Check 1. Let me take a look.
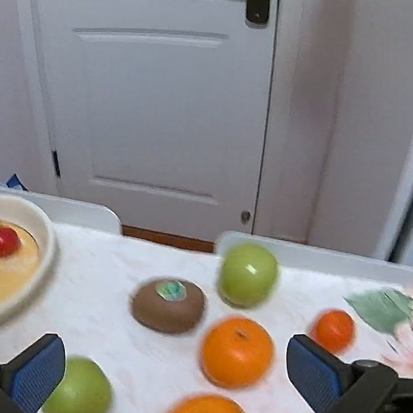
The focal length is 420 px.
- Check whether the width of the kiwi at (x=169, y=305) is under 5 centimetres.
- No
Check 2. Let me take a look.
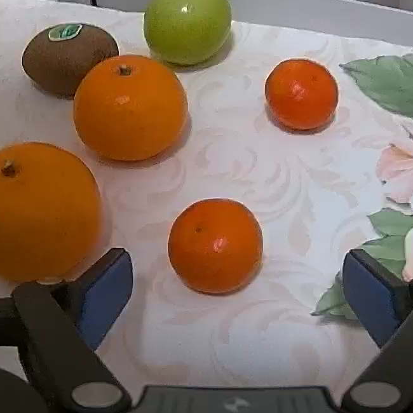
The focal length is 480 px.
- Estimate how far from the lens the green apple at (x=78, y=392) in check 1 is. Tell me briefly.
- Roughly 27.0 centimetres from the viewpoint.
